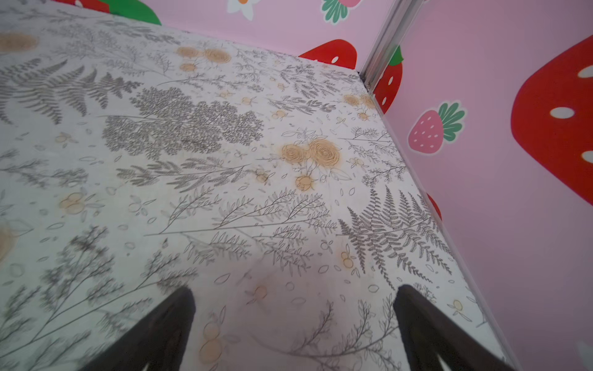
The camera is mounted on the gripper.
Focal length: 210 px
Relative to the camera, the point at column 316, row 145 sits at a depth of twenty-seven centimetres.
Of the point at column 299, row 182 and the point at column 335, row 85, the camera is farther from the point at column 335, row 85.
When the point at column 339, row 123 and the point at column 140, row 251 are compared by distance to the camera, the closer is the point at column 140, row 251.
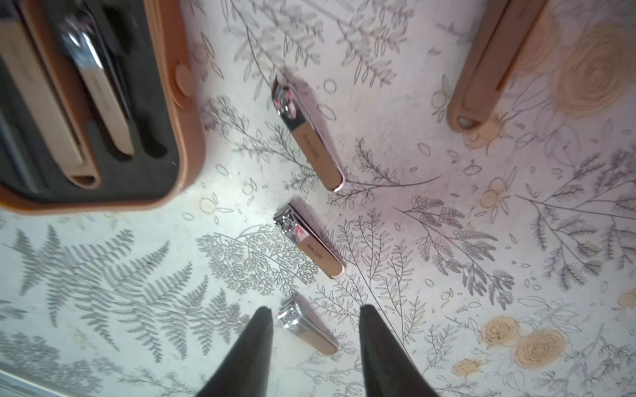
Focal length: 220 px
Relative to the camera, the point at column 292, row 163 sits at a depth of twelve centimetres.
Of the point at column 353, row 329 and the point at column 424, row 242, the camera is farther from the point at column 353, row 329.
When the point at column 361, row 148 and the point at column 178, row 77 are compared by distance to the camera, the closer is the point at column 178, row 77.
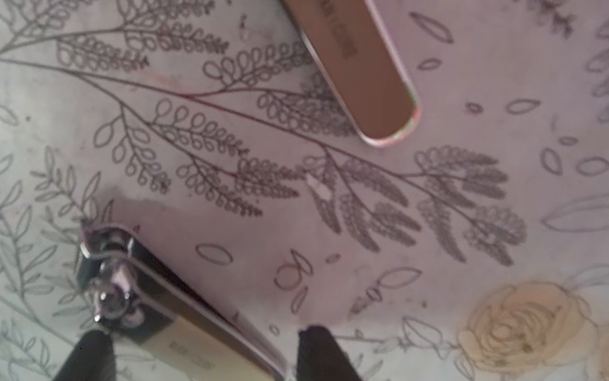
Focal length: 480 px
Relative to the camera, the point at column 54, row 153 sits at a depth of eight centimetres.
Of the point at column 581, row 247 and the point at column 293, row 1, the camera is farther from the point at column 581, row 247.
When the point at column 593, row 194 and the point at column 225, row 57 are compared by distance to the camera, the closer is the point at column 225, row 57.
